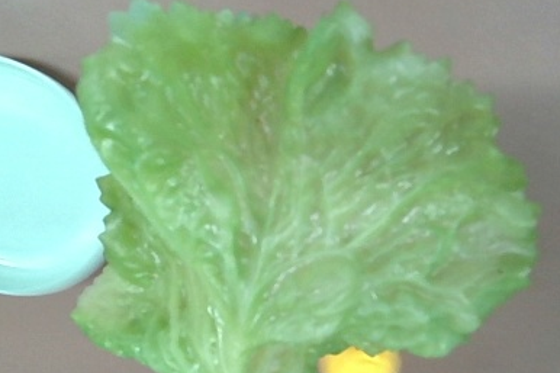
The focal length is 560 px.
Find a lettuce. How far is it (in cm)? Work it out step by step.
Position in the image: (314, 196)
Edges: (88, 334), (438, 61)
Size in the image = √((438 − 88)² + (334 − 61)²) = 444 px
Physical size ≈ 12.0 cm
Distance from the camera = focal length × physical size / size in the image = 560 × 12.0 / 444 = 15.1 cm
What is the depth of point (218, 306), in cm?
14.9
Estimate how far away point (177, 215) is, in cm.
14.9
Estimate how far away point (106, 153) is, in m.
0.152
